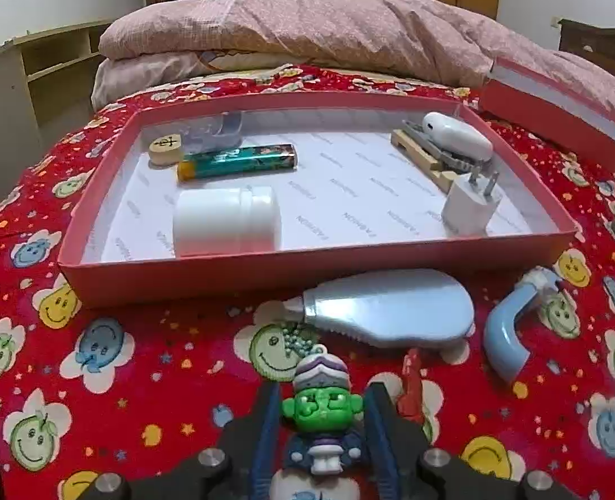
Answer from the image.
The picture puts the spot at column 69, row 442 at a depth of 10.4 centimetres.
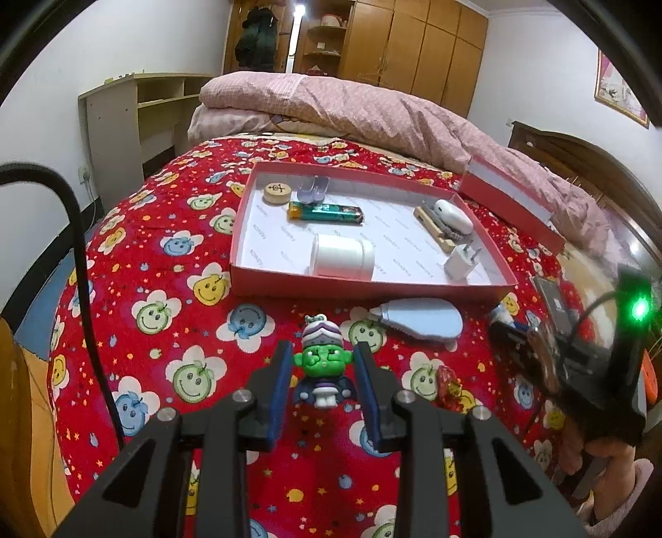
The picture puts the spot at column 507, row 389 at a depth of 16.7 centimetres.
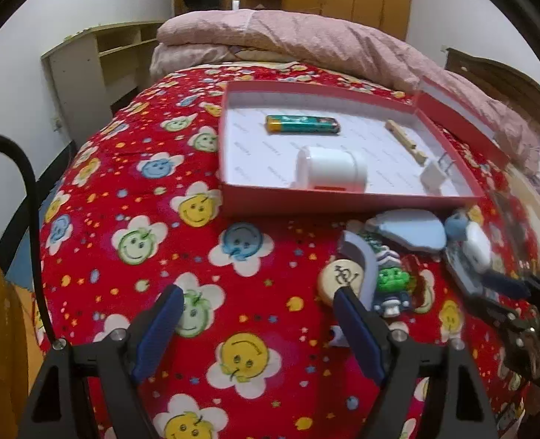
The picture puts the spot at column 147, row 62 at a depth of 145.2 centimetres.
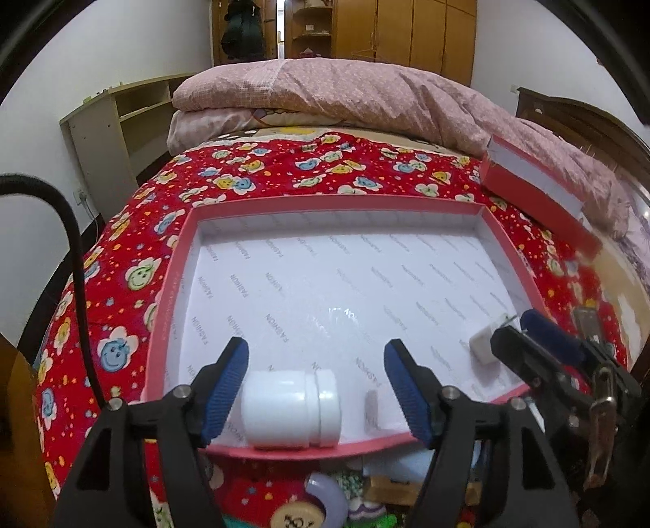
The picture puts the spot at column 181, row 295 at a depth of 15.8 centimetres.
